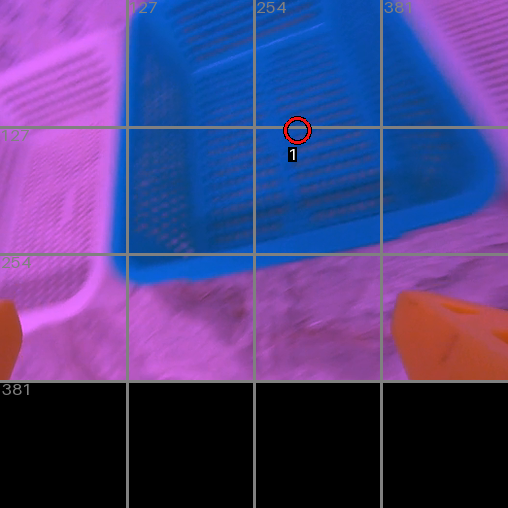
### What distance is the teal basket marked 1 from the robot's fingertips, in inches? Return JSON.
{"answer_in": 13.1}

